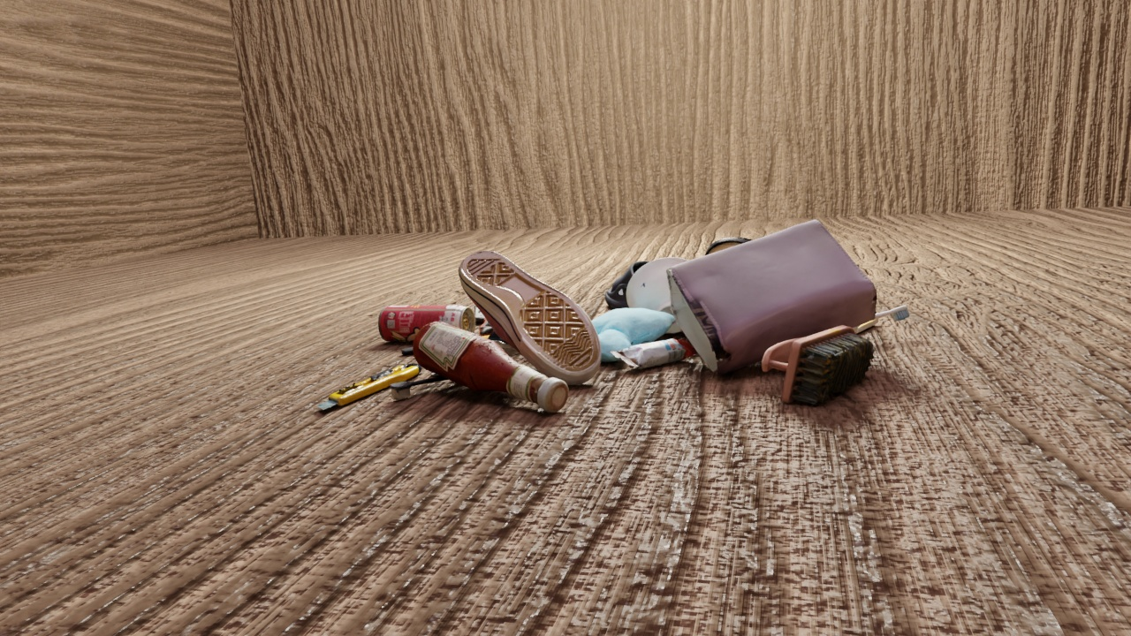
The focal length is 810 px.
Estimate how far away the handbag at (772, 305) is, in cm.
94.6
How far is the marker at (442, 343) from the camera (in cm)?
111.4
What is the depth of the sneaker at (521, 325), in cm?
97.6
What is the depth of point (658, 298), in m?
1.08
